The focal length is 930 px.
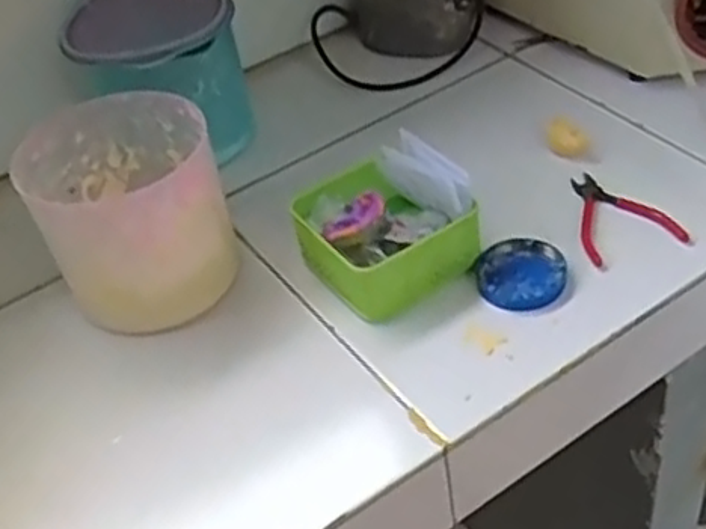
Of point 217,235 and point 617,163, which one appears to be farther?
point 617,163

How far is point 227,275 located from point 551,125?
1.156 feet

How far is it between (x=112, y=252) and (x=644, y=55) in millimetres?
578

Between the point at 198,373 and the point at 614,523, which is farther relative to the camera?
the point at 614,523

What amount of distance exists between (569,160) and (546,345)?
0.248 m

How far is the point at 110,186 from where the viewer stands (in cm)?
89.6

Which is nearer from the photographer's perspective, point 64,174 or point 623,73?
point 64,174

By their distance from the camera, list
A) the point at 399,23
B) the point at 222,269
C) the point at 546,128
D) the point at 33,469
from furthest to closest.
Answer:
the point at 399,23 → the point at 546,128 → the point at 222,269 → the point at 33,469

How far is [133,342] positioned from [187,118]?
8.02 inches

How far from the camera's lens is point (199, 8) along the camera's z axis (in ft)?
3.145

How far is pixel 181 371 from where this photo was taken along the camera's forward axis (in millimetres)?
806

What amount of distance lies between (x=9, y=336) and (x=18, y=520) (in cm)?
18.5

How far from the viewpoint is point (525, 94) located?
3.394 feet

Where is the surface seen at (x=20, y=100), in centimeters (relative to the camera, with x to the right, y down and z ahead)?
(-35.9, -17.8, 103.1)

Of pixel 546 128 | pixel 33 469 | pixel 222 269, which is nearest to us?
pixel 33 469

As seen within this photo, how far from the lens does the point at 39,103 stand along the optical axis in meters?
1.038

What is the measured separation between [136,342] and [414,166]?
0.287 m

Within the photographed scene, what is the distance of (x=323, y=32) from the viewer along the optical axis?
114.3 centimetres

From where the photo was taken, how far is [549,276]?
0.800m

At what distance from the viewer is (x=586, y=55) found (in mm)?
1033

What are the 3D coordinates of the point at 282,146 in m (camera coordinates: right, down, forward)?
(-0.075, -0.127, 1.013)

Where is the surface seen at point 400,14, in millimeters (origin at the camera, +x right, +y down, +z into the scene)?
(54, -282, 1051)

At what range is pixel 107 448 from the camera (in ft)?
2.499
